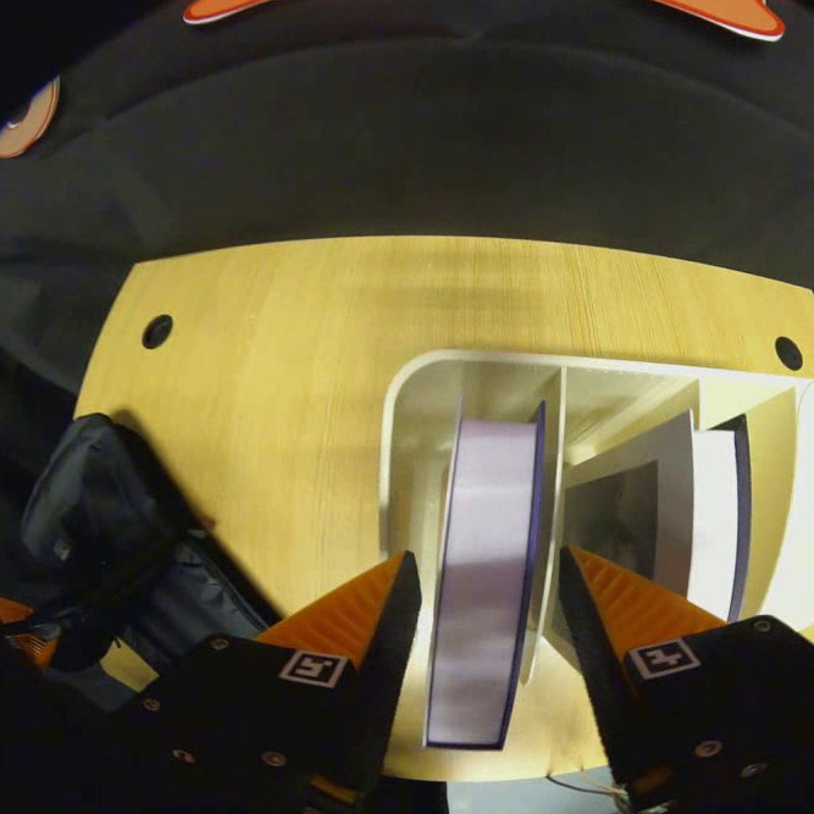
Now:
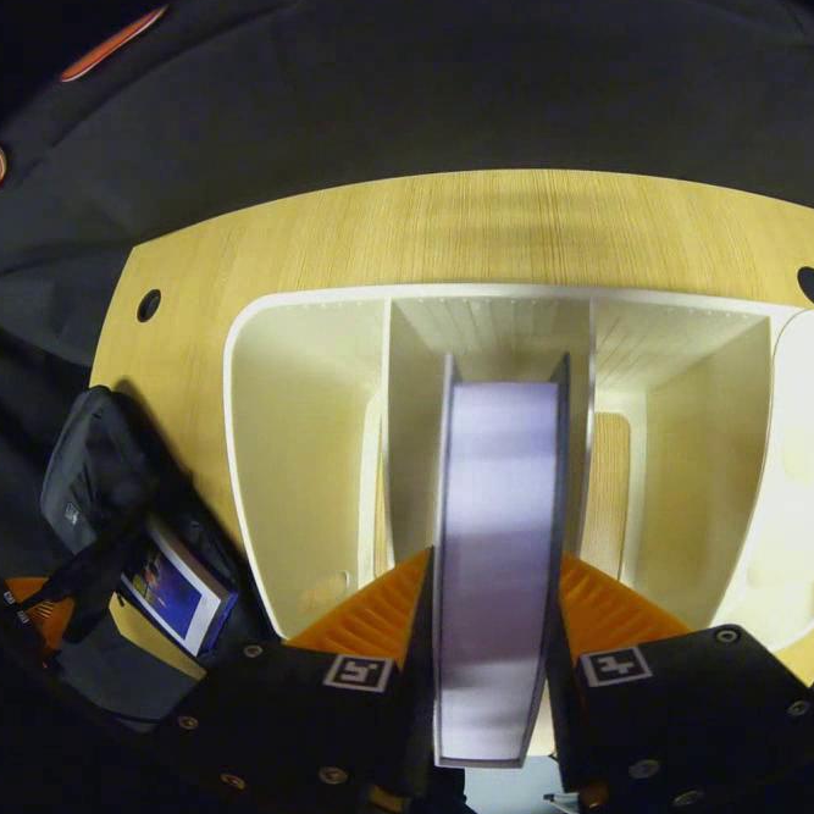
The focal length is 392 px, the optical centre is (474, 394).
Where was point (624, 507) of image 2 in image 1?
hidden
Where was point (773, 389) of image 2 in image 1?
[797, 434]
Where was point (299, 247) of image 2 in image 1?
[343, 294]
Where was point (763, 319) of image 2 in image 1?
[789, 388]
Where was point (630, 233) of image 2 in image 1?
[646, 309]
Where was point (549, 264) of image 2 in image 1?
[585, 334]
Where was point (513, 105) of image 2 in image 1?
[582, 192]
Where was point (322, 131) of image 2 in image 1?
[402, 182]
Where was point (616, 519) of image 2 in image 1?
hidden
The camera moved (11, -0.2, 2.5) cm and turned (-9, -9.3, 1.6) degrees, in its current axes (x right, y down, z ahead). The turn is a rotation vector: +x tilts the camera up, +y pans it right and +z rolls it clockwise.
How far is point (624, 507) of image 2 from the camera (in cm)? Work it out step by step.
In image 1: hidden, so can't triangulate
Depth ≈ 28.2 cm
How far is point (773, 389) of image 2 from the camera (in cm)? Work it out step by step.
In image 1: (797, 434)
Lens distortion: too large to triangulate
Depth ≈ 12.7 cm
